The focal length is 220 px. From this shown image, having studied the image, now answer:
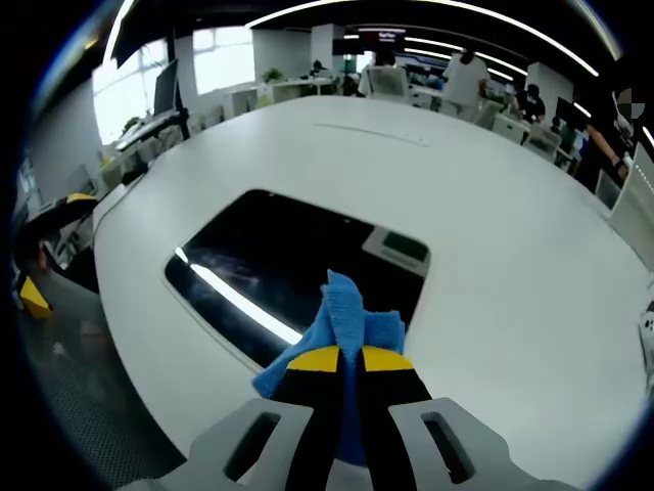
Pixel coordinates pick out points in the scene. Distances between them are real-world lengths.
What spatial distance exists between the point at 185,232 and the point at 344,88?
4747mm

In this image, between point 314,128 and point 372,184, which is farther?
point 314,128

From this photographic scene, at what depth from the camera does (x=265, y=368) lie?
0.118 m

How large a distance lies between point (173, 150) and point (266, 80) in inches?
164.81

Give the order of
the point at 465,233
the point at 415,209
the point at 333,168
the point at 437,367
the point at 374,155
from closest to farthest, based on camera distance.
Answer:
the point at 437,367 → the point at 465,233 → the point at 415,209 → the point at 333,168 → the point at 374,155

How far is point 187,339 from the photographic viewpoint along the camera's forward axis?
0.429ft

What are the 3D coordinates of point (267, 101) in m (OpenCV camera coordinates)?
(-1.300, -2.691, 3.072)

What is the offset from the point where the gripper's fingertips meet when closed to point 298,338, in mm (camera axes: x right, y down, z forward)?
(-38, 3, 6)

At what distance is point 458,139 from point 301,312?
60.5 centimetres

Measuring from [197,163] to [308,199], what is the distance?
320 millimetres

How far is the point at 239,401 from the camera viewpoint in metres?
0.105

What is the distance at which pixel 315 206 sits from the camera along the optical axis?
0.759 ft

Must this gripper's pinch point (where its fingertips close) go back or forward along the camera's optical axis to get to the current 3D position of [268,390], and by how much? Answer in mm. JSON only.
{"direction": "back", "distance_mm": 28}

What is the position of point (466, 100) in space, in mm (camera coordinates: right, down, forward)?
(1322, -1555, 1546)

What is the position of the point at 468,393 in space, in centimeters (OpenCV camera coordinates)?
(9.0, 9.9, 10.6)

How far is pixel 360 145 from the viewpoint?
1.237 feet

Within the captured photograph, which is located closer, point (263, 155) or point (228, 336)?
point (228, 336)

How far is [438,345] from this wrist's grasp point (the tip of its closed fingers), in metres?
0.062

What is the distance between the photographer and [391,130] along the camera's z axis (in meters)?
0.467

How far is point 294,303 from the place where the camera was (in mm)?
153

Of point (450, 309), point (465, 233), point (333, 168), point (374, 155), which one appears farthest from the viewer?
point (374, 155)

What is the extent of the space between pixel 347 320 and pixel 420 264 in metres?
0.092

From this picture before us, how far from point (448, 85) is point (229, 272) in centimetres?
257.0

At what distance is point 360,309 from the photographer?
4.77 inches

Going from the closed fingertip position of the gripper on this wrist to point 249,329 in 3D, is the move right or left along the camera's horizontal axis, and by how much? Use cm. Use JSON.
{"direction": "left", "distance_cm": 7.5}

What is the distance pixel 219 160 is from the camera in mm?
361
